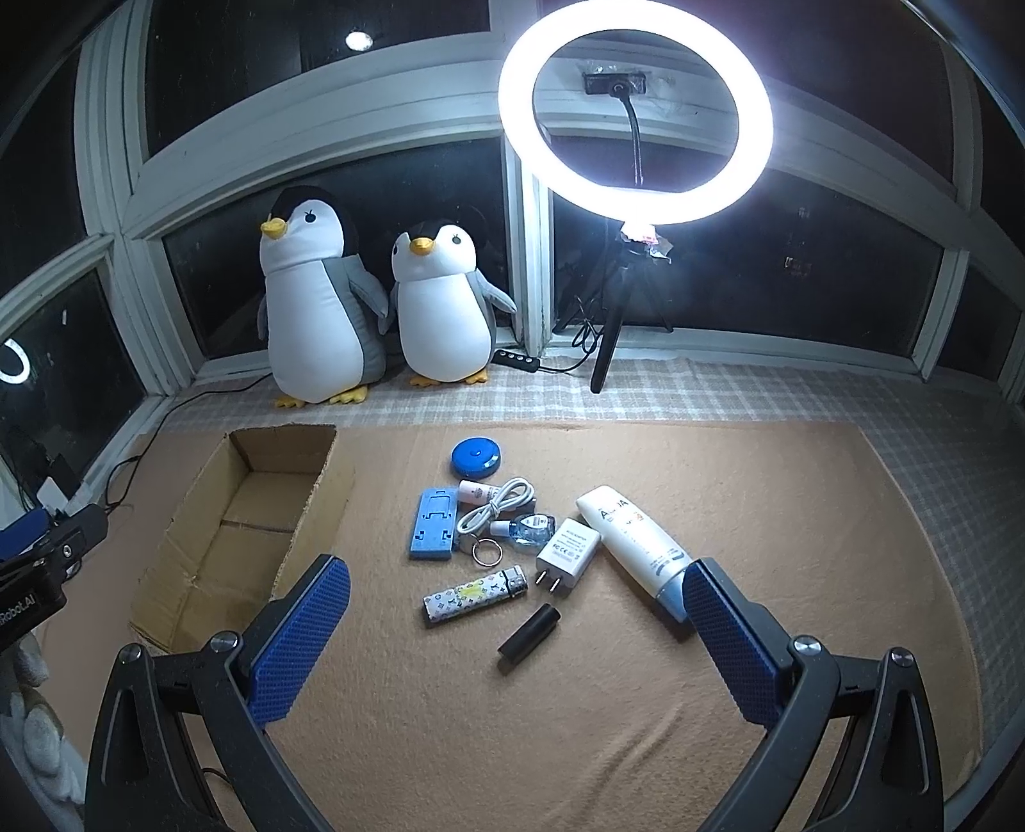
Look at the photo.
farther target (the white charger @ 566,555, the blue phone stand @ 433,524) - The blue phone stand.
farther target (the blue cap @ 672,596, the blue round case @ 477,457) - The blue round case.
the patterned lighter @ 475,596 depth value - 29 centimeters.
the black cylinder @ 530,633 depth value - 26 centimeters.
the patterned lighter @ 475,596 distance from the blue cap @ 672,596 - 15 centimeters.
